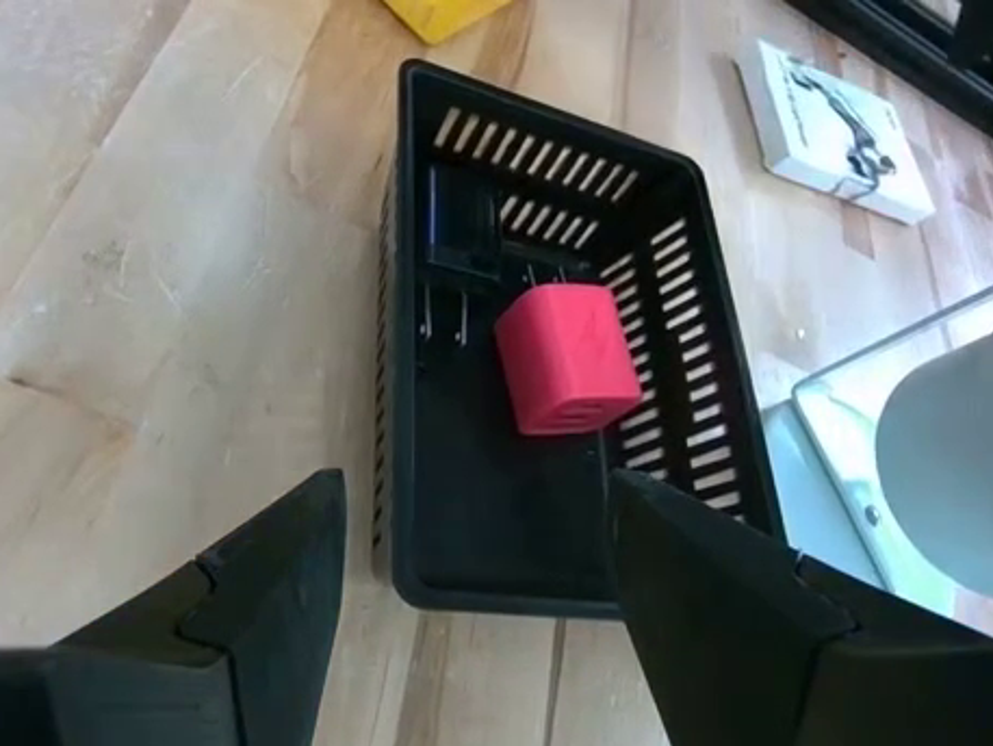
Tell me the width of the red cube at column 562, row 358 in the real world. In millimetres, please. Approximately 39 millimetres
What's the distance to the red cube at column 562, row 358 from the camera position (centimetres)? Approximately 21.1 centimetres
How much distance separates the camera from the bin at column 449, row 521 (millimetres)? Approximately 207 millimetres
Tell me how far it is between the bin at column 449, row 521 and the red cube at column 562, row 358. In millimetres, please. Approximately 59 millimetres
